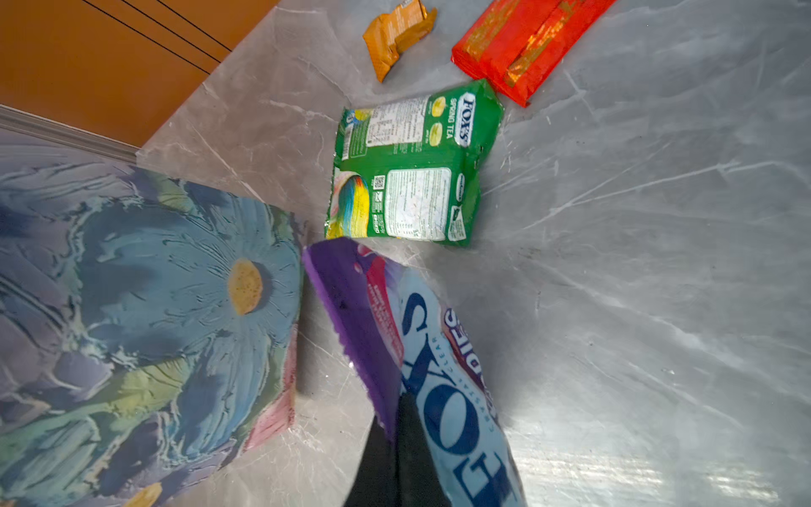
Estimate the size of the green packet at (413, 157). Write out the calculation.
Real size ≈ 12.2 cm
Endpoints: (410, 238), (417, 97)
Apparent size = √((417 - 410)² + (238 - 97)²) = 141 px
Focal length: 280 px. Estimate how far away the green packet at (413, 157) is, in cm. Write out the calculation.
Distance = focal length · real size / apparent size = 280 · 12.2 / 141 = 24.2 cm
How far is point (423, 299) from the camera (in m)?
0.129
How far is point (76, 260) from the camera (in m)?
0.160
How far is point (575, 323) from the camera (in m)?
0.201
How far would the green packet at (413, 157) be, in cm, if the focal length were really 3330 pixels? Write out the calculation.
Distance = focal length · real size / apparent size = 3330 · 12.2 / 141 = 288.1 cm
